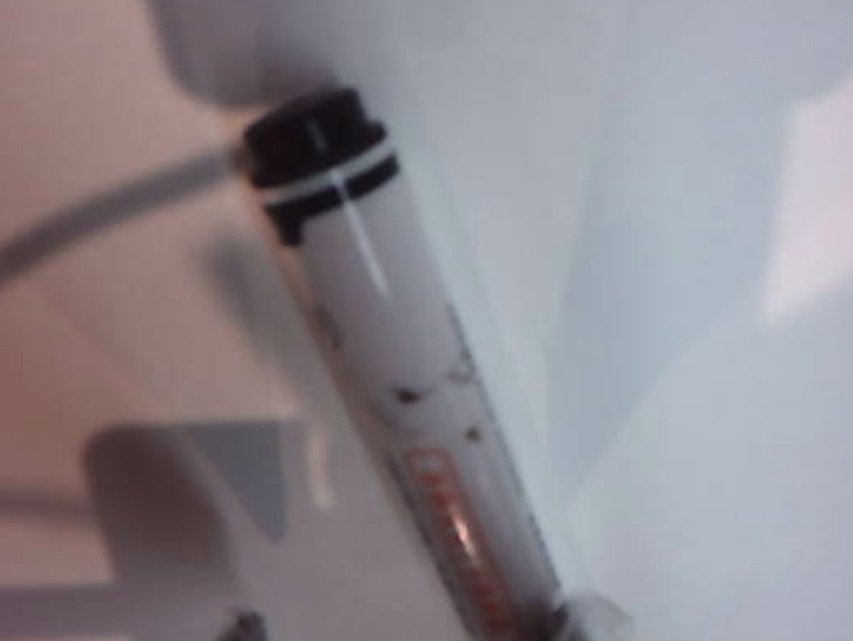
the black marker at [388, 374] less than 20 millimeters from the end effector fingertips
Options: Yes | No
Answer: No
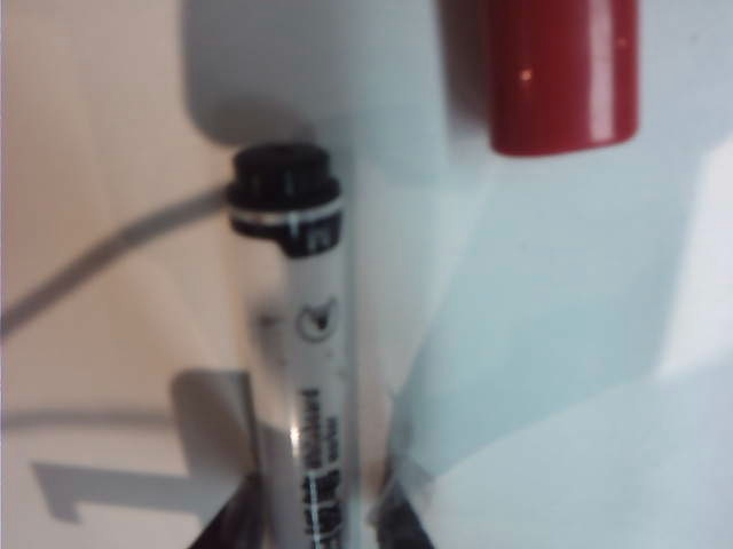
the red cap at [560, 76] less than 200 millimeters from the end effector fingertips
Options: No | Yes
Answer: Yes
